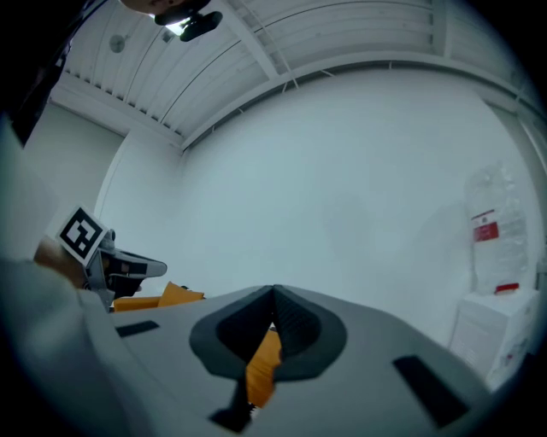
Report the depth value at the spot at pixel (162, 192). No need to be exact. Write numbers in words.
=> one hundred fifty-one centimetres
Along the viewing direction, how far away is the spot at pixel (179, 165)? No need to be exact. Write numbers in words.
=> one hundred seventy-four centimetres
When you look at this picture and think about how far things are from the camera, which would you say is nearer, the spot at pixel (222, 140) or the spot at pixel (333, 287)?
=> the spot at pixel (333, 287)
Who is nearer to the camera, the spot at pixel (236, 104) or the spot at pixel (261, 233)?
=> the spot at pixel (261, 233)
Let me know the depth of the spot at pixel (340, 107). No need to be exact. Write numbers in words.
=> sixty-nine centimetres
